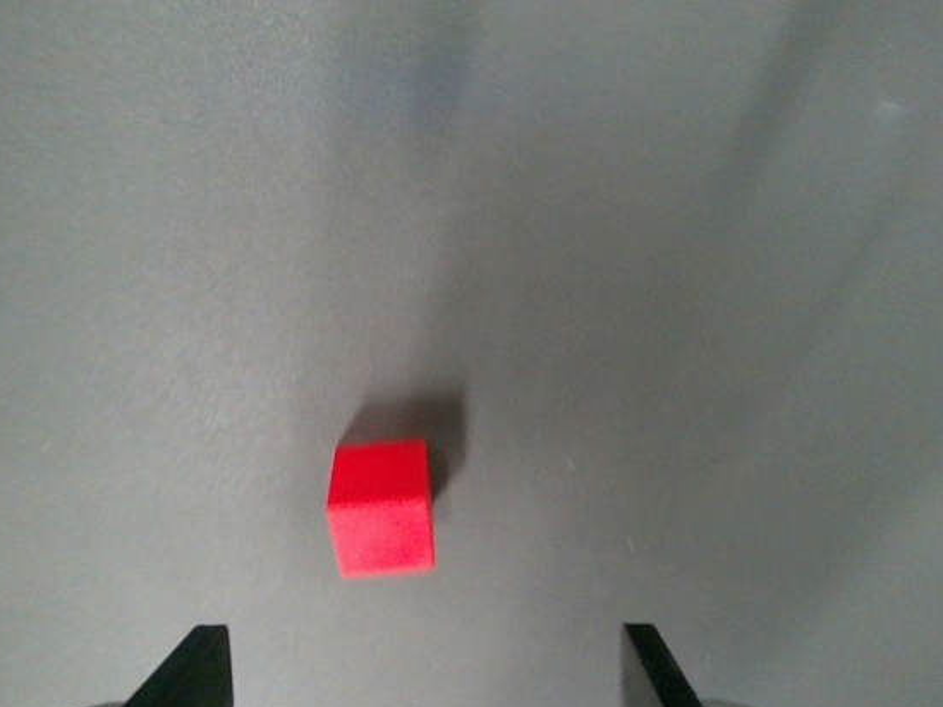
Edge to edge, how wide is the red cube (mm)? No need to be exact.
36
